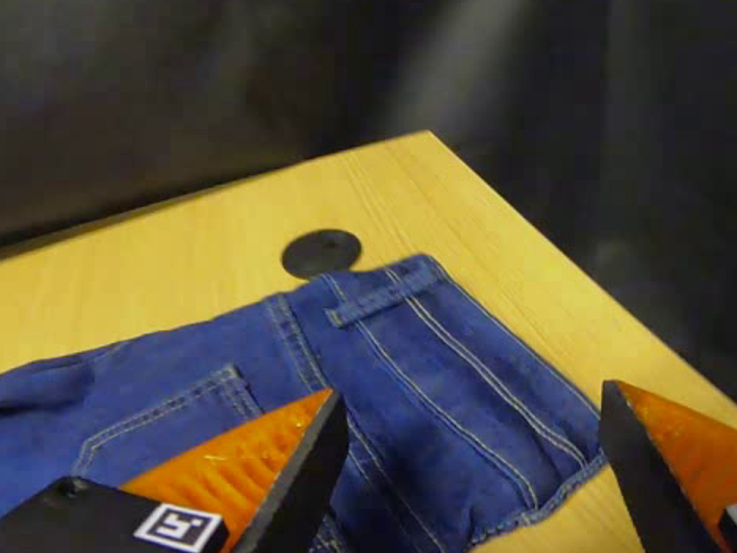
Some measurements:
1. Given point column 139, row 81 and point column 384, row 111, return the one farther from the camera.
Point column 384, row 111.
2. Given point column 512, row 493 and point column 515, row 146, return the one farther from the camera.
Point column 515, row 146.
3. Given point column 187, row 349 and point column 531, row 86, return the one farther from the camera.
Point column 531, row 86.
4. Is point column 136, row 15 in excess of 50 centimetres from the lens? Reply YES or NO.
NO.
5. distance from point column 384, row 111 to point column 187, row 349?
32.7 centimetres.
